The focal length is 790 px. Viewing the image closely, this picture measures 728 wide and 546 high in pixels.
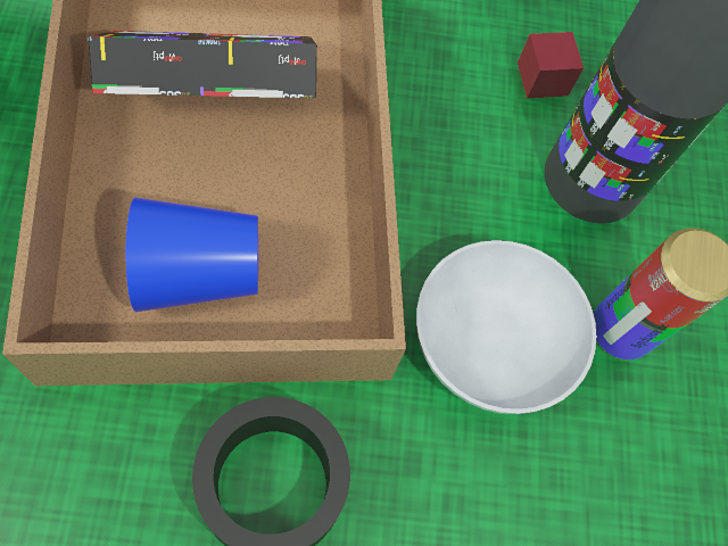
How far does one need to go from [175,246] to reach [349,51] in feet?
0.919

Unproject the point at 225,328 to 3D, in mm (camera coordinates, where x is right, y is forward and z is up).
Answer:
(-105, 599, -42)

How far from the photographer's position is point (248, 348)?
52.0cm

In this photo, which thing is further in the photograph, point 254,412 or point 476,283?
point 476,283

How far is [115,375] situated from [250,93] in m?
0.233

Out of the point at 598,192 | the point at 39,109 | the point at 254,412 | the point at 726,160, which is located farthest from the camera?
the point at 726,160

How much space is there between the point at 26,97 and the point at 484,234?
403mm

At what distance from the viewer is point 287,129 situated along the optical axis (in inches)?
26.62

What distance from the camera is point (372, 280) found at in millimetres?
627

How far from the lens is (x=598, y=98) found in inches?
22.51

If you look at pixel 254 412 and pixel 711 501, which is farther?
pixel 711 501

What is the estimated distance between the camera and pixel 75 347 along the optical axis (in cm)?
50.8

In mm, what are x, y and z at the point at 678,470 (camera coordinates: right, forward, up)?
(237, 594, -149)

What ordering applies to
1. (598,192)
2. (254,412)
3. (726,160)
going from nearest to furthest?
(254,412)
(598,192)
(726,160)

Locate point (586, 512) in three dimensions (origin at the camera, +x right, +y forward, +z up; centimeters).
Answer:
(16.2, 57.4, -17.5)

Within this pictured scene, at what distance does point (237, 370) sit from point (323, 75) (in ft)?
0.951

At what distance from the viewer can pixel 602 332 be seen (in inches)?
24.09

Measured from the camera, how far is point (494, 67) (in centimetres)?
73.0

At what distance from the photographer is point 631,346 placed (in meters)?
0.595

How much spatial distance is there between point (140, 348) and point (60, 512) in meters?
0.132

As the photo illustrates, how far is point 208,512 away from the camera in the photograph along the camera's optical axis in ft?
1.646

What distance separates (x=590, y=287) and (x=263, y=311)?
0.268 meters
